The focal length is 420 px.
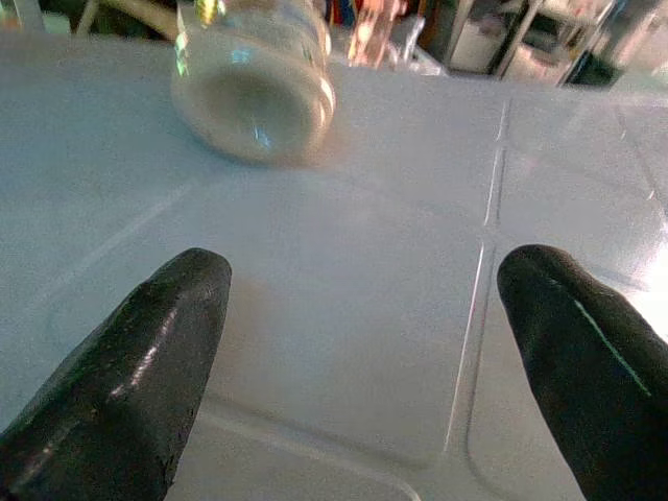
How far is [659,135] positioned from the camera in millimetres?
304

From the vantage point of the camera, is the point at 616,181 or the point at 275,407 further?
the point at 616,181

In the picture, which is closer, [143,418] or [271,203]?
[143,418]

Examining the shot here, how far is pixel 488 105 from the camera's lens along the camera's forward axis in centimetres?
27.2

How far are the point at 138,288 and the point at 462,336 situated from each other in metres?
0.09

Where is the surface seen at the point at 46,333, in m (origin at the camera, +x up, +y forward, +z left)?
(-0.021, 0.102, 0.070)

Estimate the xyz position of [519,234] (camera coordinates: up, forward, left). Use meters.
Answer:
(0.005, 0.171, -0.075)

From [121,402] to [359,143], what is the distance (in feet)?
0.52

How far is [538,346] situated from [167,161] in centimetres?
13.7

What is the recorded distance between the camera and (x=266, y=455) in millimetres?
89

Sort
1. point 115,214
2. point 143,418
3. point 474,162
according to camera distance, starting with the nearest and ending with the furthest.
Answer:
point 143,418 → point 115,214 → point 474,162

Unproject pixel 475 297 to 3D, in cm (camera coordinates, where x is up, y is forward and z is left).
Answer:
(-1.6, 13.7, -4.6)

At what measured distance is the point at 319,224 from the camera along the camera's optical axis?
0.15m

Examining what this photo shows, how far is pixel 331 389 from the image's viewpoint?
0.338 feet

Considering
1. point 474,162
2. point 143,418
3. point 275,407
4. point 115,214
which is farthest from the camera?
point 474,162

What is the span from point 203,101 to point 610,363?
0.466 ft

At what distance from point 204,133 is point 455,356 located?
0.12 m

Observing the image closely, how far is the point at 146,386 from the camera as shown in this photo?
2.47 inches

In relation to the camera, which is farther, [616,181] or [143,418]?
[616,181]

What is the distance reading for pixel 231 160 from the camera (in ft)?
0.55

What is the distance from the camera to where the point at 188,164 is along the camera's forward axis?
0.16 m

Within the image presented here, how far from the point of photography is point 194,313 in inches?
3.08

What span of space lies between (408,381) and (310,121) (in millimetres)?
99
